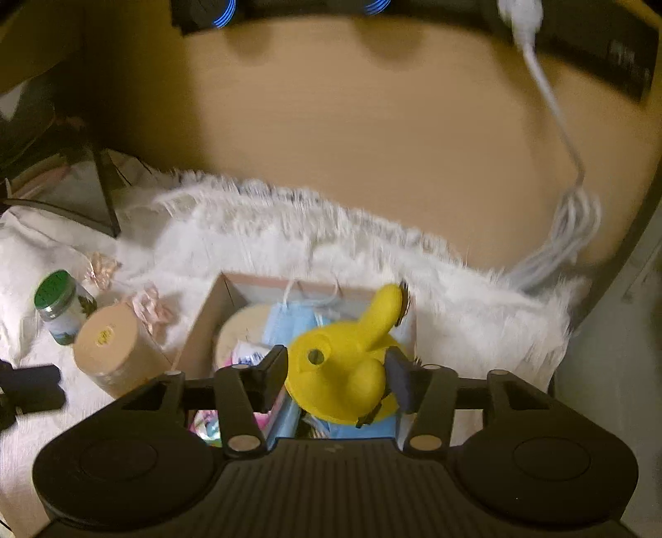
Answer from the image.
Input: The white rug at (476, 315) — depth? I need it in mm.
Output: 298
Input: what is distance between the white rug at (476, 315) and the open box at (207, 319)
I need it in mm.
Output: 264
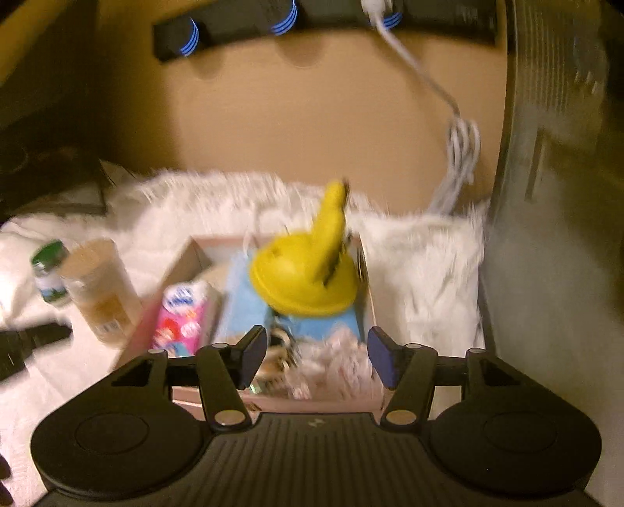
Input: The black power strip at (233, 27) — depth? I need it in mm.
Output: 273
Input: what is distance between the yellow plush toy at (307, 273) and the pinkish open box at (187, 249)
I need it in mm.
Output: 185
